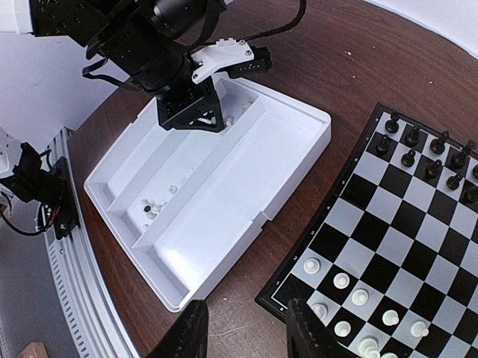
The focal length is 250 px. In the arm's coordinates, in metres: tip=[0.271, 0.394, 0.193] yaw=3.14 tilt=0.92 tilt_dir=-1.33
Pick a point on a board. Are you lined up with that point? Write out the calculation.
Board: at (390, 227)
Going straight down, the gripper lands at: (298, 300)
Error right in the picture ≈ 0.105 m
Error up in the picture ≈ 0.062 m
Picture right, in the arm's axes = (cos(yaw), sin(yaw)) = (cos(3.14), sin(3.14)) = (-1.000, 0.002)
Picture up, in the arm's axes = (-sin(yaw), cos(yaw)) = (-0.002, -1.000)
Move = error right × picture right + error up × picture up = 0.105 × (-1.000, 0.002) + 0.062 × (-0.002, -1.000) = (-0.105, -0.062) m
Target = tip + move = (0.271, 0.394) + (-0.105, -0.062) = (0.166, 0.332) m
Length of the move = √((-0.105)² + (-0.062)²) = 0.122 m
Lined up (within 0.02 m)? 0.122 ≥ 0.02, so no
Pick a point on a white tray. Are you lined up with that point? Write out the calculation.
White tray: at (234, 175)
Going straight down, the gripper lands at: (298, 300)
Error right in the picture ≈ -0.067 m
Error up in the picture ≈ 0.156 m
Picture right, in the arm's axes = (cos(yaw), sin(yaw)) = (cos(3.14), sin(3.14)) = (-1.000, 0.002)
Picture up, in the arm's axes = (-sin(yaw), cos(yaw)) = (-0.002, -1.000)
Move = error right × picture right + error up × picture up = -0.067 × (-1.000, 0.002) + 0.156 × (-0.002, -1.000) = (0.067, -0.156) m
Target = tip + move = (0.271, 0.394) + (0.067, -0.156) = (0.338, 0.238) m
Length of the move = √(0.067² + (-0.156)²) = 0.170 m
Lined up (within 0.02 m)? 0.170 ≥ 0.02, so no
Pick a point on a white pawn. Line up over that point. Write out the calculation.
White pawn: at (390, 318)
Going straight down, the gripper lands at: (298, 300)
Error right in the picture ≈ 0.093 m
Error up in the picture ≈ -0.030 m
Picture right, in the arm's axes = (cos(yaw), sin(yaw)) = (cos(3.14), sin(3.14)) = (-1.000, 0.002)
Picture up, in the arm's axes = (-sin(yaw), cos(yaw)) = (-0.002, -1.000)
Move = error right × picture right + error up × picture up = 0.093 × (-1.000, 0.002) + (-0.030) × (-0.002, -1.000) = (-0.093, 0.030) m
Target = tip + move = (0.271, 0.394) + (-0.093, 0.030) = (0.178, 0.424) m
Length of the move = √((-0.093)² + 0.030²) = 0.098 m
Lined up already (within 0.02 m)? 0.098 ≥ 0.02, so no
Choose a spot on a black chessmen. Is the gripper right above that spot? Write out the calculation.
Black chessmen: at (437, 145)
Going straight down, the gripper lands at: (298, 300)
Error right in the picture ≈ 0.187 m
Error up in the picture ≈ 0.141 m
Picture right, in the arm's axes = (cos(yaw), sin(yaw)) = (cos(3.14), sin(3.14)) = (-1.000, 0.002)
Picture up, in the arm's axes = (-sin(yaw), cos(yaw)) = (-0.002, -1.000)
Move = error right × picture right + error up × picture up = 0.187 × (-1.000, 0.002) + 0.141 × (-0.002, -1.000) = (-0.187, -0.141) m
Target = tip + move = (0.271, 0.394) + (-0.187, -0.141) = (0.084, 0.253) m
Length of the move = √((-0.187)² + (-0.141)²) = 0.234 m
Lined up (within 0.02 m)? 0.234 ≥ 0.02, so no
